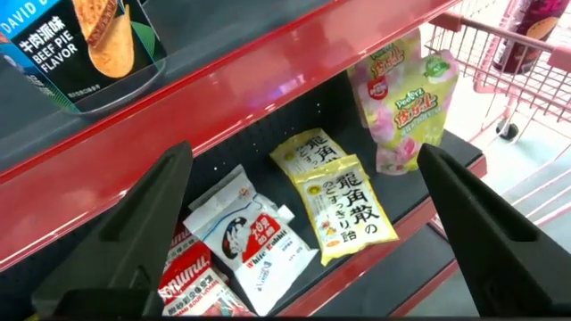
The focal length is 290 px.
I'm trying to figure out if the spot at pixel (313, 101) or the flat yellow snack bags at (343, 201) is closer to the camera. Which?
flat yellow snack bags at (343, 201)
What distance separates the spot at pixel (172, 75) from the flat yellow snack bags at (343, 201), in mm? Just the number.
428
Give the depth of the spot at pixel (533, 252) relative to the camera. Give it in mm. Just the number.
76
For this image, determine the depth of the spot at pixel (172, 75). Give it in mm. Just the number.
152
